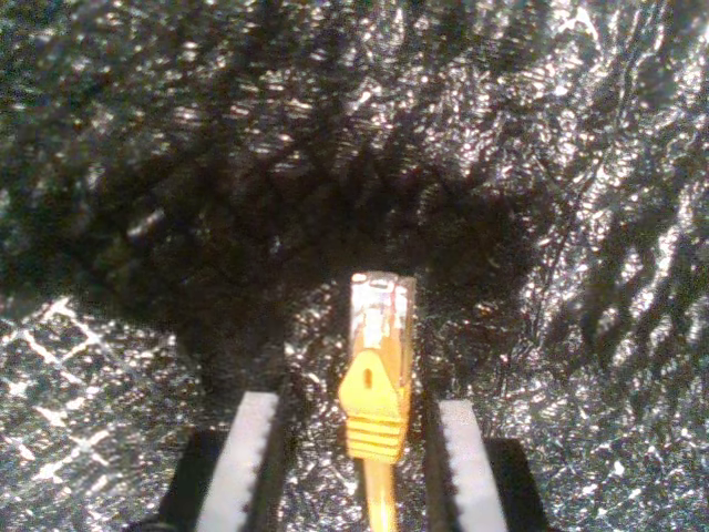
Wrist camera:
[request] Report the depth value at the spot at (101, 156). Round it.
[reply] The camera is separated from the spot at (101, 156) by 0.12 meters.
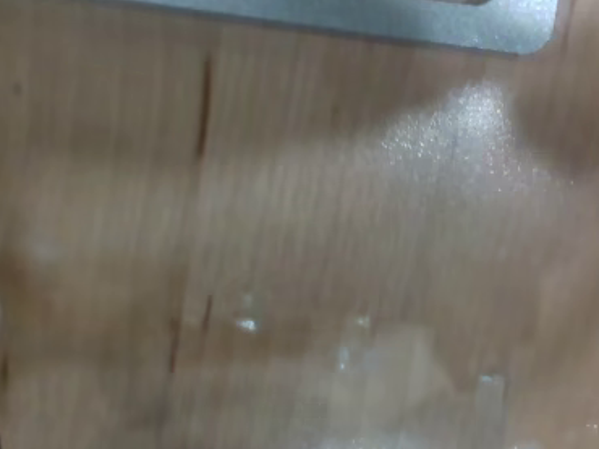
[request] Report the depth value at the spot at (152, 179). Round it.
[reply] The camera is separated from the spot at (152, 179) by 0.16 meters.
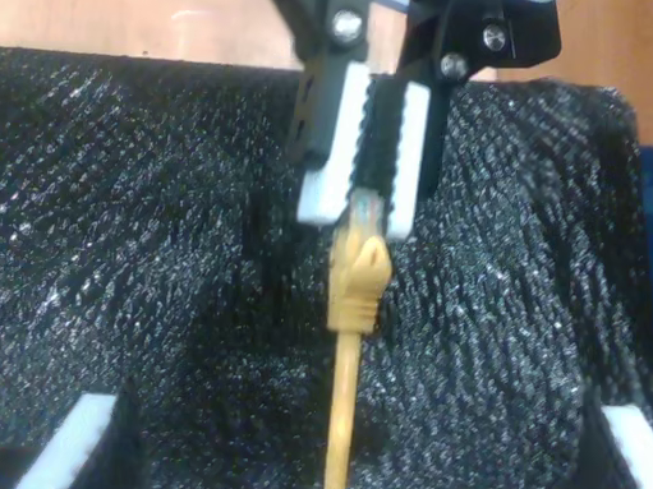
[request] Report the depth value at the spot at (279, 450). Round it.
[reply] The camera is separated from the spot at (279, 450) by 0.47 meters.
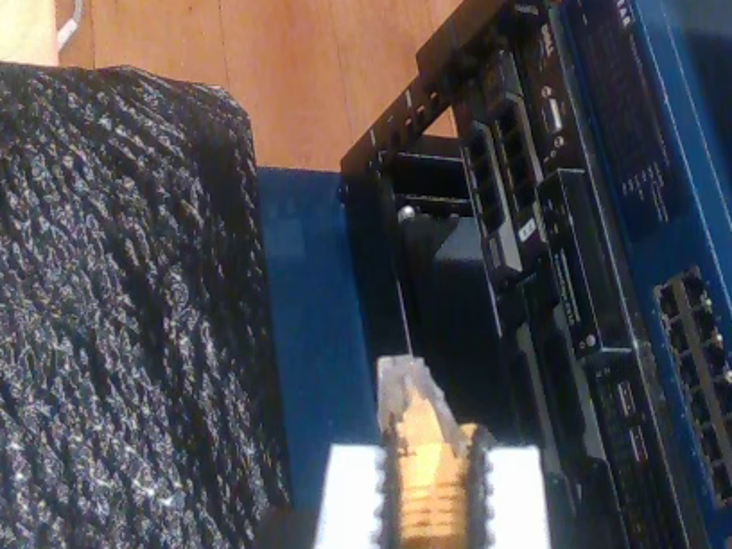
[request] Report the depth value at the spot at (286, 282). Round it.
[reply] The camera is separated from the spot at (286, 282) by 0.63 meters.
